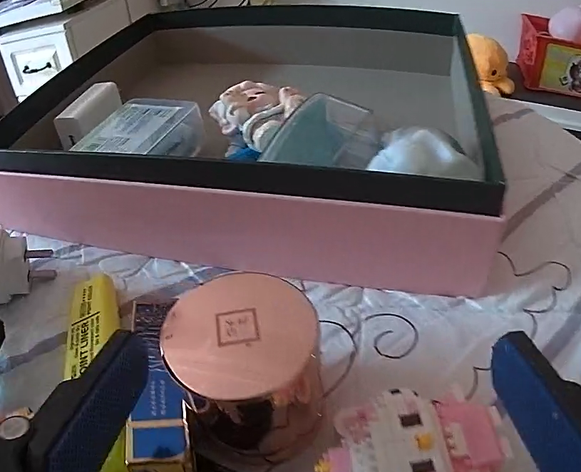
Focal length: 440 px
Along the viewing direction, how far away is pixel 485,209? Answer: That's 145 millimeters.
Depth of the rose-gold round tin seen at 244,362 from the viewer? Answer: That's 110 millimeters.
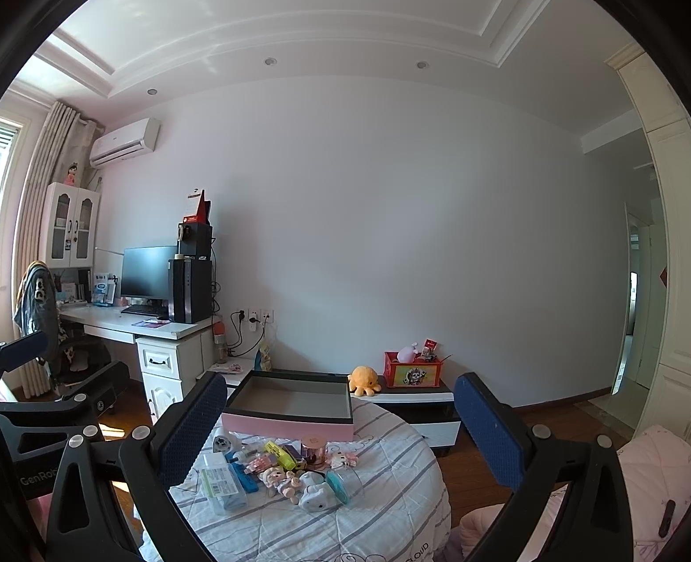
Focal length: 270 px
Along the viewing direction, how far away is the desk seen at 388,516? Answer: That's 276 millimeters.
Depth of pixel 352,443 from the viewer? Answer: That's 478 millimeters.
